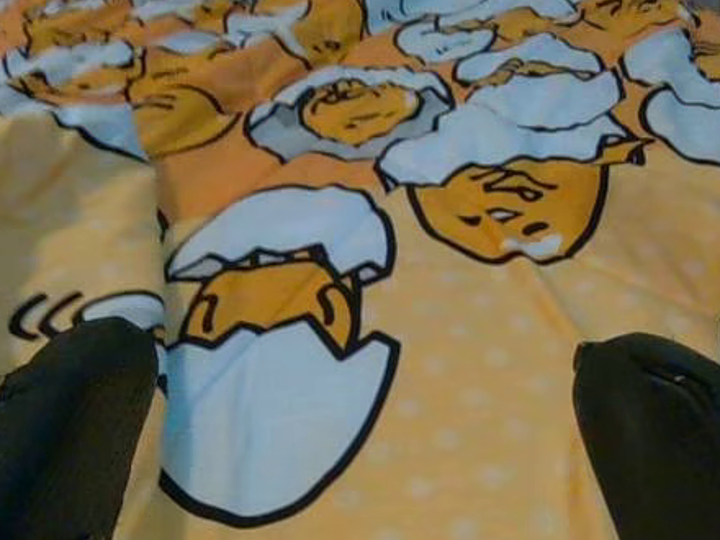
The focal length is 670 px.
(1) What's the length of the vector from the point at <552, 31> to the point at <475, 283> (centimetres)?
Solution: ~43.7 centimetres
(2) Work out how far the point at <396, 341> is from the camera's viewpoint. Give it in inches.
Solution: ~13.5 inches
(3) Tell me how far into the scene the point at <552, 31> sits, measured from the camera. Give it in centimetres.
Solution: ~70.9 centimetres
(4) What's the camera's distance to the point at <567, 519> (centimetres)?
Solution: ~26.0 centimetres
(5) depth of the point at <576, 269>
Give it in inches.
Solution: ~14.9 inches
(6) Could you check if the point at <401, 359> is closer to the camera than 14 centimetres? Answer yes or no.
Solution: no
